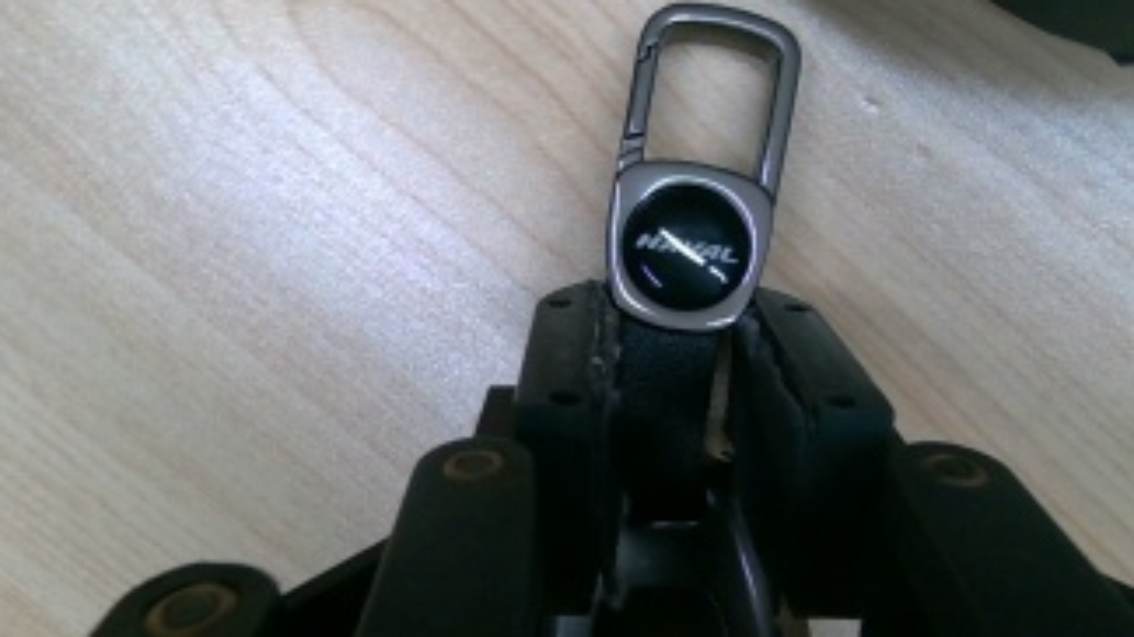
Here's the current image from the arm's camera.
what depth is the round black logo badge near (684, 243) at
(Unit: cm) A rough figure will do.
9

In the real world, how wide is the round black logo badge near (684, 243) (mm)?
14

